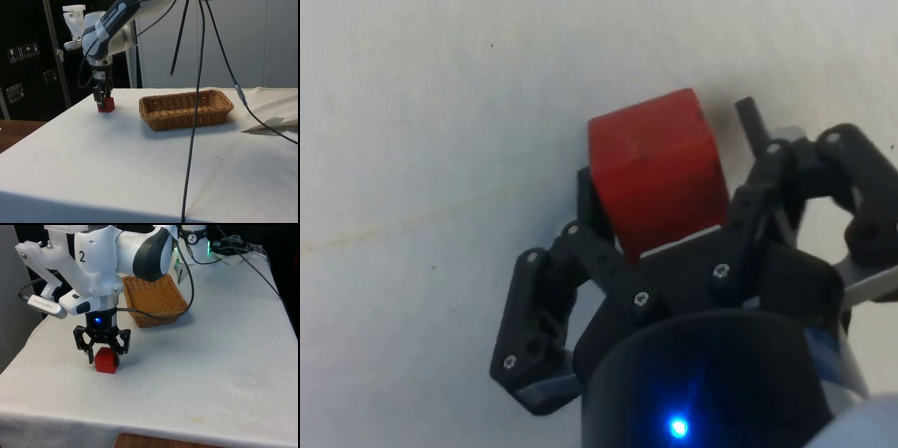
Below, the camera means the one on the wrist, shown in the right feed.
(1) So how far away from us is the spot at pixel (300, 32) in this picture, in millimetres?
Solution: Roughly 238 millimetres.
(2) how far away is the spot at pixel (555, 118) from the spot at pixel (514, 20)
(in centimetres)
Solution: Roughly 4 centimetres.
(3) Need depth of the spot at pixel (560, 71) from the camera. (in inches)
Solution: Roughly 10 inches.
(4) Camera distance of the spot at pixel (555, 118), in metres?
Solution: Roughly 0.26 metres.
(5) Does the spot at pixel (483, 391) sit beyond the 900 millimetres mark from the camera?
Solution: No.
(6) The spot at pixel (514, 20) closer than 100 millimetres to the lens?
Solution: No.
